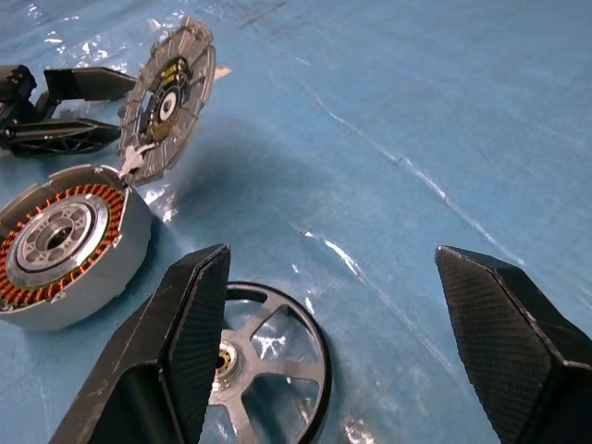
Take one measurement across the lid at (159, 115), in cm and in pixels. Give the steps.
Physical size ≈ 9.0 cm
Opposite edges: (132, 183), (199, 22)
Apparent size = sqrt((199 - 132)^2 + (183 - 22)^2) = 174 px
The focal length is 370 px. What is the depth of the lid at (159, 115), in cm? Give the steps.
Distance from the camera = focal length * physical size / apparent size = 370 * 9.0 / 174 = 19.1 cm
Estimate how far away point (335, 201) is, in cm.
20.6
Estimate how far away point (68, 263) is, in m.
0.184
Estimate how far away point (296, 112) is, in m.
0.259
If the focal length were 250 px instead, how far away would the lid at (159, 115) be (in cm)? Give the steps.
Distance from the camera = focal length * physical size / apparent size = 250 * 9.0 / 174 = 12.9 cm
